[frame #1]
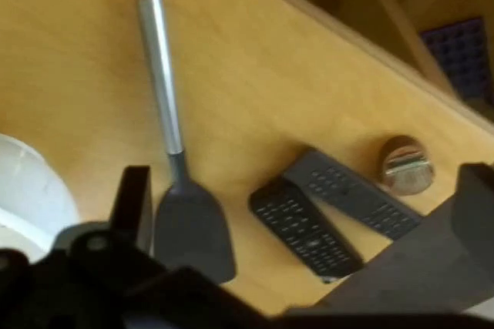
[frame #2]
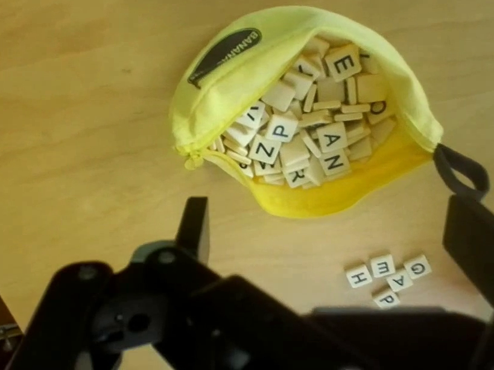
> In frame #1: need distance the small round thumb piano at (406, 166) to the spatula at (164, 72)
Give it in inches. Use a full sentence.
Between the small round thumb piano at (406, 166) and the spatula at (164, 72), the distance is 10.5 inches.
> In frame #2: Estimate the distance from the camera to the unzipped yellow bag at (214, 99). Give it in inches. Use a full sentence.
The range from the camera to the unzipped yellow bag at (214, 99) is 10.4 inches.
